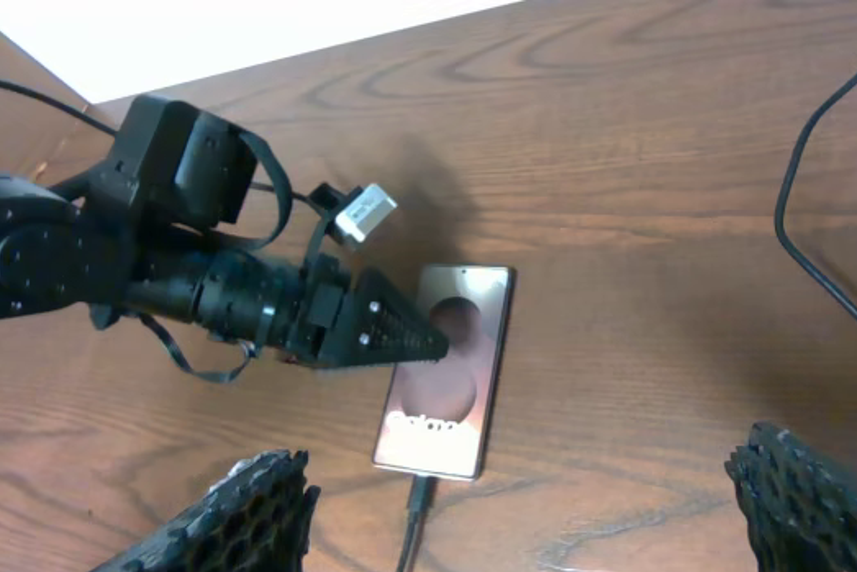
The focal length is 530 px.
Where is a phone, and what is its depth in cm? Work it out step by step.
Pixel: (439, 392)
Edges: (425, 473), (462, 265)
Span in pixels = √((462 − 425)² + (473 − 265)²) = 211 px
Real span ≈ 16.8 cm
Depth = focal length × real span ÷ span in pixels = 530 × 16.8 ÷ 211 = 42.2 cm
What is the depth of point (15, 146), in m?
0.834
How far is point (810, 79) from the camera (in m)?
0.431
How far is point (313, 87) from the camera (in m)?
0.679
